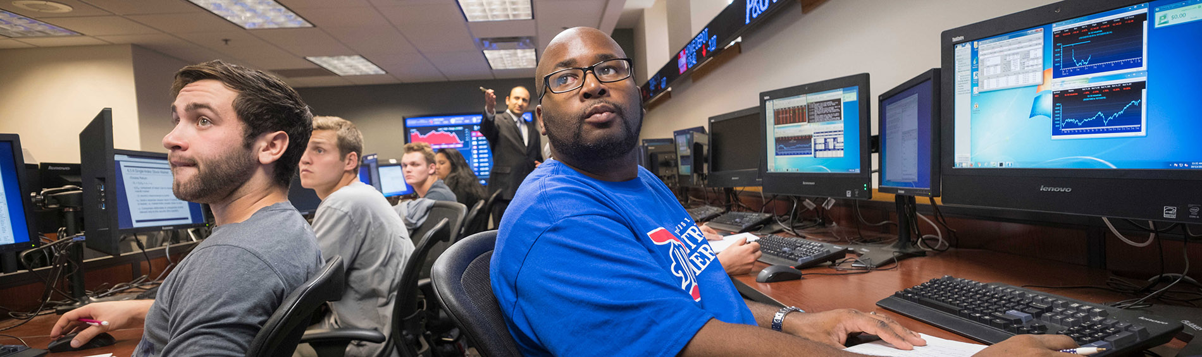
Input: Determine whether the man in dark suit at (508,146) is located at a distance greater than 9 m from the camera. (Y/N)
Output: N
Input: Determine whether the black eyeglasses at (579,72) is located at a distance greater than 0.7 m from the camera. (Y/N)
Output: Y
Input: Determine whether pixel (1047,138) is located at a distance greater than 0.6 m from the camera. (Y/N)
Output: Y
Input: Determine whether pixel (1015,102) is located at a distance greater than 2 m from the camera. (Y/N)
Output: N
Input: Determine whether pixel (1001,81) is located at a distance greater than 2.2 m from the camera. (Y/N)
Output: N
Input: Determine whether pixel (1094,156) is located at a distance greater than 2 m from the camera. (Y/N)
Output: N
